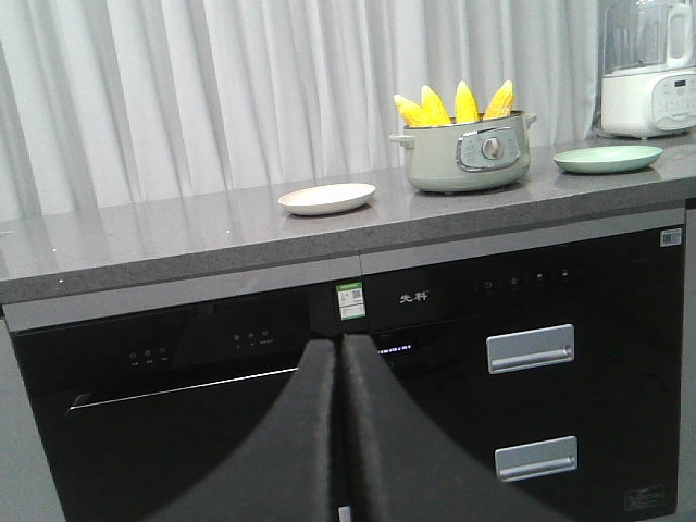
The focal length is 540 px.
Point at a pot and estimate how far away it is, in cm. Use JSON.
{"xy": [476, 154], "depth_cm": 98.8}
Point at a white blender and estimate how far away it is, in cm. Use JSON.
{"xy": [648, 81], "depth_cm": 135.2}
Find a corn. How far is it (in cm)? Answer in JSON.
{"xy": [501, 103], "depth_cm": 110.1}
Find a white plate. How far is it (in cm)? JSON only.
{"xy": [595, 165], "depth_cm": 104.0}
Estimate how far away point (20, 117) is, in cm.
143.7
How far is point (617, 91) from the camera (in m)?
1.427
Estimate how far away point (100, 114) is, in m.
1.441
